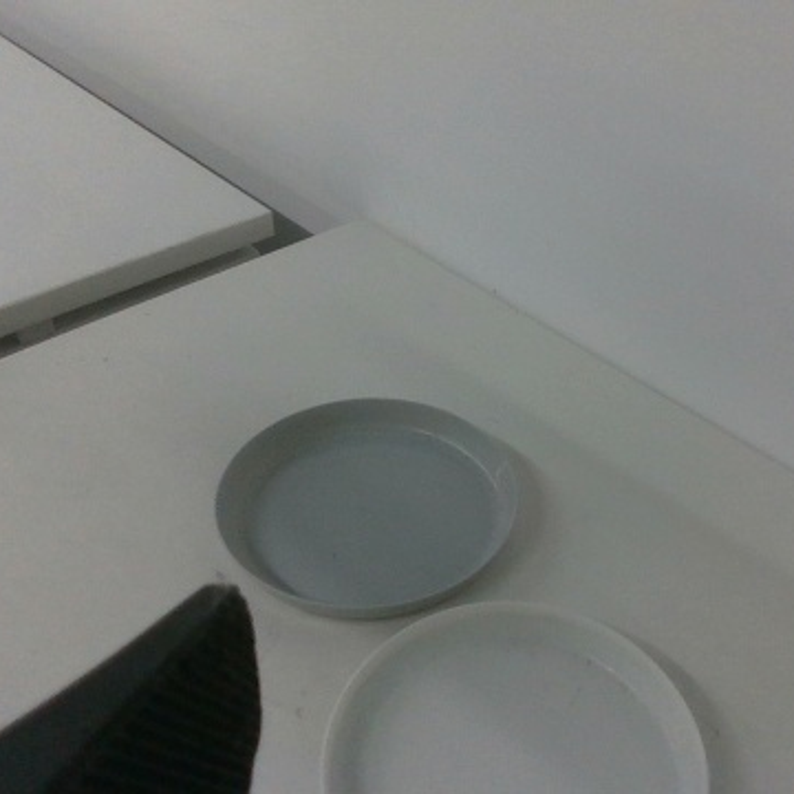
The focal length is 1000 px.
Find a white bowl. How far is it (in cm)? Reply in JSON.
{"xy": [514, 706], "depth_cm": 52.9}
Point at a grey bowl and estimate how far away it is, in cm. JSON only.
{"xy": [373, 508], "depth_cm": 62.8}
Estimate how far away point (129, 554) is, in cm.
58.8
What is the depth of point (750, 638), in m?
0.578
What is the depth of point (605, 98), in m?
0.663
